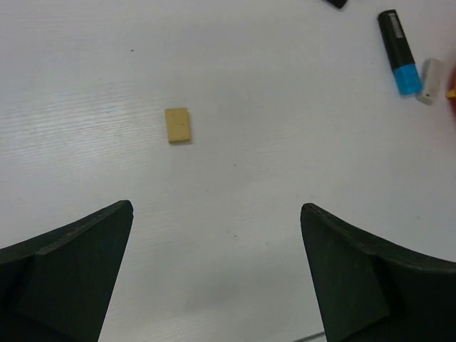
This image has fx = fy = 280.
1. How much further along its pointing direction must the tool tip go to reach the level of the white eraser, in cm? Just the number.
23.8
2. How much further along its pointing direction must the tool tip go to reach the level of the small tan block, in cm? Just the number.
13.5
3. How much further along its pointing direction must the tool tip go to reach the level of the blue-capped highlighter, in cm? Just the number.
23.4
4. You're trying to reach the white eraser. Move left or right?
right
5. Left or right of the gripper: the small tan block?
left
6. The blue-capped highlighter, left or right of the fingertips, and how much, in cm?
right by 21.5
